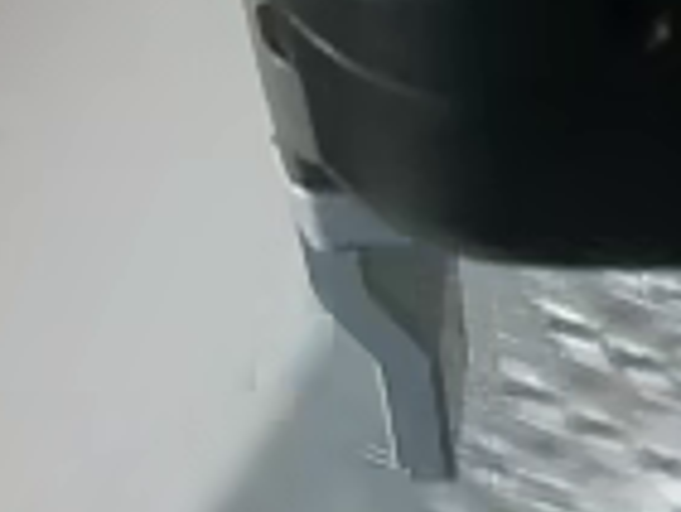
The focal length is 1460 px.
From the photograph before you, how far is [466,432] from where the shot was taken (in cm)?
36.7

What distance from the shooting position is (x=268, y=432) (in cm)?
39.0

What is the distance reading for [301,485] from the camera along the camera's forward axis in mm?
379

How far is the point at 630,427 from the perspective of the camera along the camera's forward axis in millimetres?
350

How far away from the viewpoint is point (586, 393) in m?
0.359

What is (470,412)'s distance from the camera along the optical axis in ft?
1.213

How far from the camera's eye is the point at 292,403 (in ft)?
1.285

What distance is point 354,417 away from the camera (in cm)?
38.2
